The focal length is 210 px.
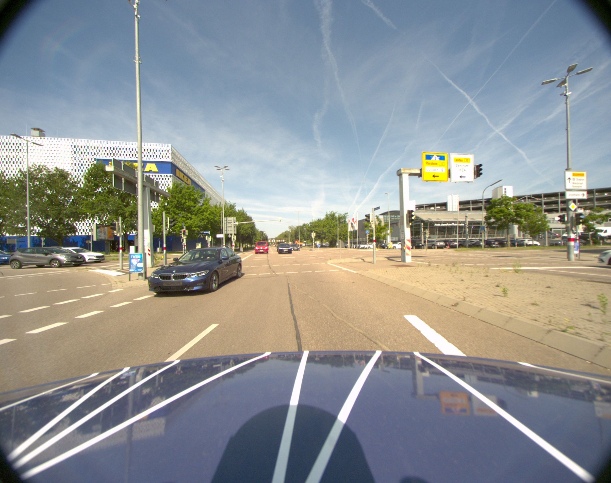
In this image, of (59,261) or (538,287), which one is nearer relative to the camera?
(538,287)

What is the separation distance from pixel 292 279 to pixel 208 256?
13.3ft

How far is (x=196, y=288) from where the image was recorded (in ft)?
20.5

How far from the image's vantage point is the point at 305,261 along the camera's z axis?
1812 centimetres

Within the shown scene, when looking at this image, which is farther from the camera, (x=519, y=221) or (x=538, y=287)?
(x=519, y=221)

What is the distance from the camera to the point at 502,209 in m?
29.9

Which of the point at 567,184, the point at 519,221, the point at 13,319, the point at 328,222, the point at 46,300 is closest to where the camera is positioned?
the point at 13,319

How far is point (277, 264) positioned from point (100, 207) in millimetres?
45409

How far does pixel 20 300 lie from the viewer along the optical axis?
7136mm

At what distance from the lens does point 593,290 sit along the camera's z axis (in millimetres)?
5343

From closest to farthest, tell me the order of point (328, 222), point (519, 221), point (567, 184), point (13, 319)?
1. point (13, 319)
2. point (567, 184)
3. point (519, 221)
4. point (328, 222)

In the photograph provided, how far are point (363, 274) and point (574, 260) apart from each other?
18.5m

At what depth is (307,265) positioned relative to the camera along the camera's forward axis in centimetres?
1516

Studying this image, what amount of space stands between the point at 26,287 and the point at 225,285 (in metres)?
8.93

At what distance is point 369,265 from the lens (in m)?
13.7

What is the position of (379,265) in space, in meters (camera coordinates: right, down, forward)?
(4.57, 1.33, 13.41)

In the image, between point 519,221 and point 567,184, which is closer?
point 567,184

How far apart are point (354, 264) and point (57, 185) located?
189ft

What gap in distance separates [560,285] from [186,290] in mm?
10486

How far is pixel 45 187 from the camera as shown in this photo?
41995 mm

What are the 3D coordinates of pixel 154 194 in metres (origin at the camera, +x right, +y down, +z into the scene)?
(-11.74, -3.79, 16.59)

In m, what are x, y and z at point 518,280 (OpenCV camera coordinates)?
(6.70, 1.17, 6.80)

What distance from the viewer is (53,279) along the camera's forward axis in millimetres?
11276
